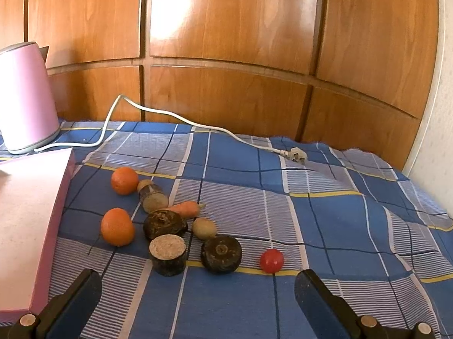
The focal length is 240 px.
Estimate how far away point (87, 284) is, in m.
0.09
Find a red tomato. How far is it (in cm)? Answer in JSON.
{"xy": [271, 260], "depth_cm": 22.2}
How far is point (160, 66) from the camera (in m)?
0.46
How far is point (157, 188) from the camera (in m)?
0.29
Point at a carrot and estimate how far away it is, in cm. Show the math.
Pixel: (186, 208)
Opposite edges: (167, 209), (200, 209)
Size in the image = 200 − 167 = 33 px
Real size ≈ 3.9 cm
Depth = focal length × real size ÷ size in the image = 240 × 3.9 ÷ 33 = 28.4 cm
